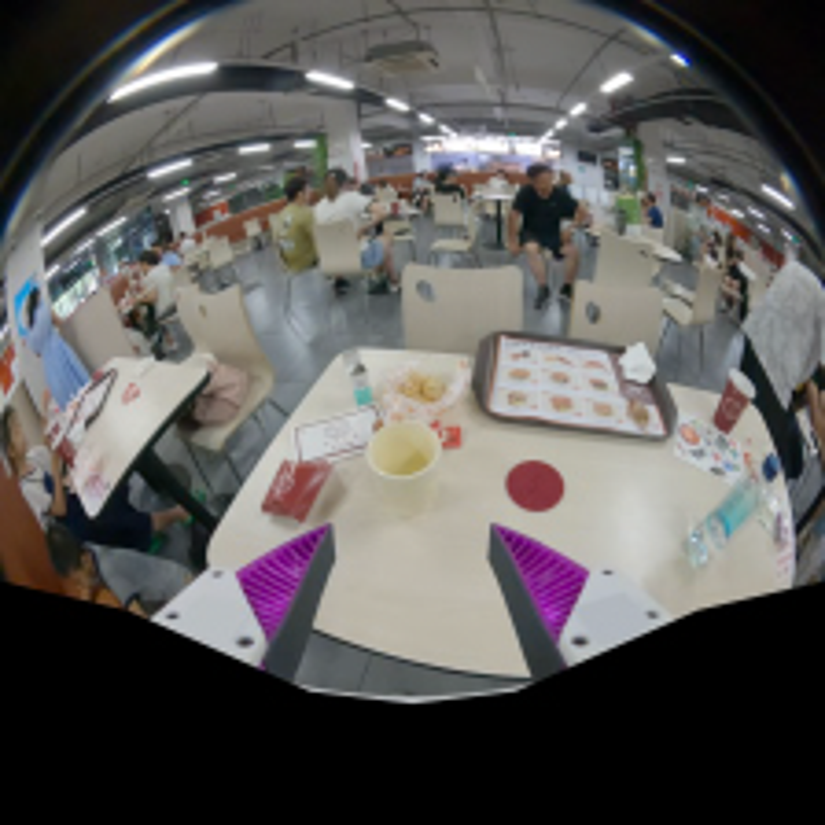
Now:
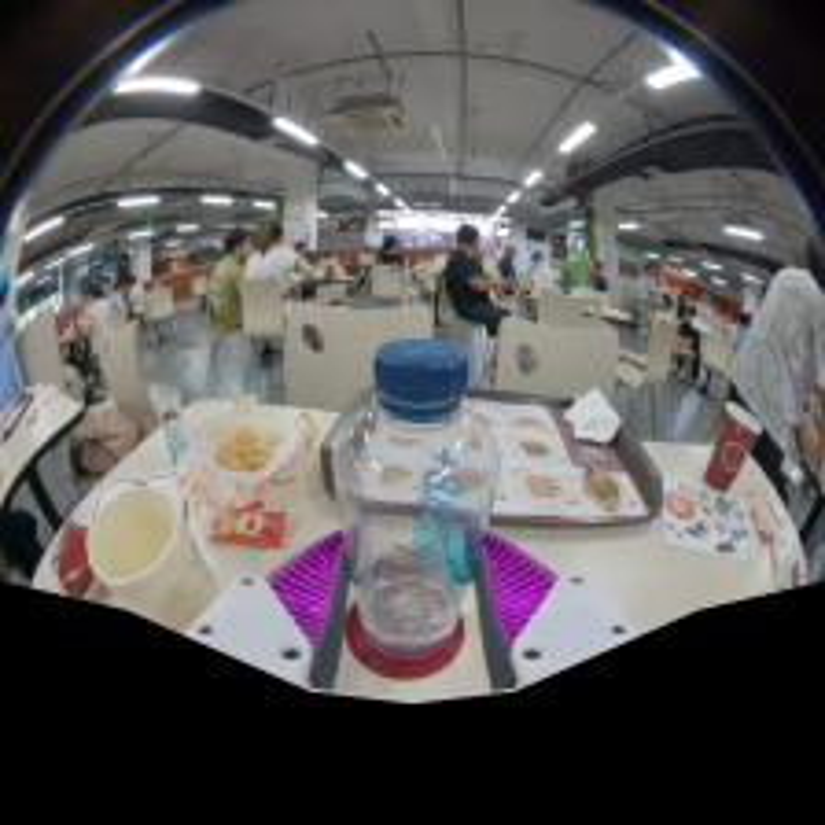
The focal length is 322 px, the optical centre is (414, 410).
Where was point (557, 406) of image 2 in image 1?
[614, 352]
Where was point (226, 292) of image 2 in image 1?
[296, 236]
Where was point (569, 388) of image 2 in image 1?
[624, 335]
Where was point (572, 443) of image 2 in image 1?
[622, 382]
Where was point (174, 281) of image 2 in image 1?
[224, 229]
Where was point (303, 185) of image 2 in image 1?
[344, 123]
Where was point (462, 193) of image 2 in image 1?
[507, 117]
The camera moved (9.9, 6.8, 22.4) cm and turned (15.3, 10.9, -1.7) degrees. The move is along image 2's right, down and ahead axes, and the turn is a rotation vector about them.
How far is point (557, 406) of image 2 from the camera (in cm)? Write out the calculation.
Same point in image 1: (614, 352)
Lens distortion: too large to triangulate
Estimated depth: about 51.6 cm
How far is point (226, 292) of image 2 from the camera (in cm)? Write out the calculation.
Same point in image 1: (296, 236)
Lens distortion: too large to triangulate
Estimated depth: about 195.4 cm
